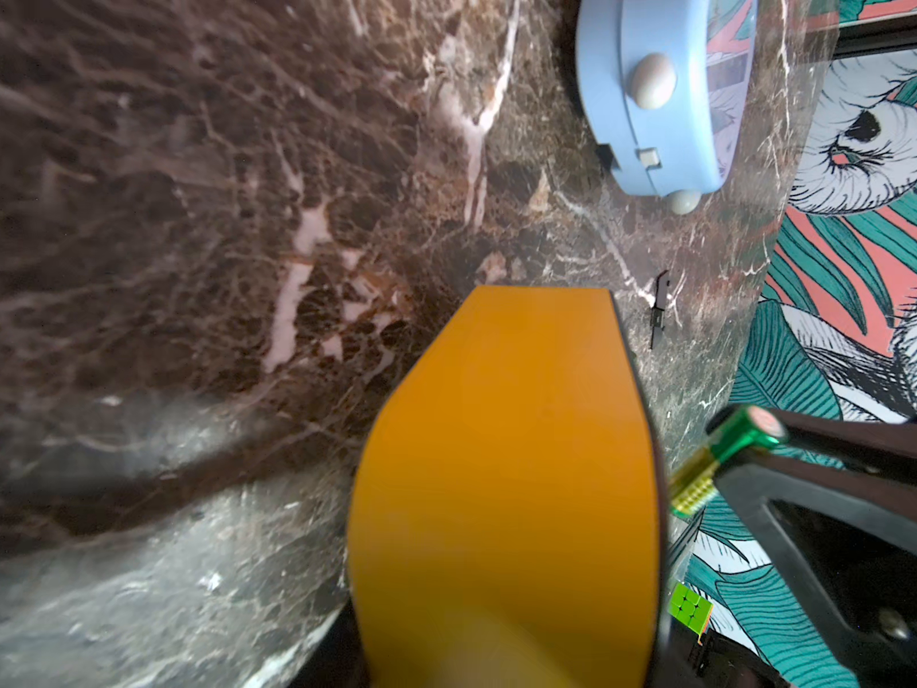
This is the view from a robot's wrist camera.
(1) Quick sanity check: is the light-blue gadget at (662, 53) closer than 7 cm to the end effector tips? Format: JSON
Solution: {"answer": false}
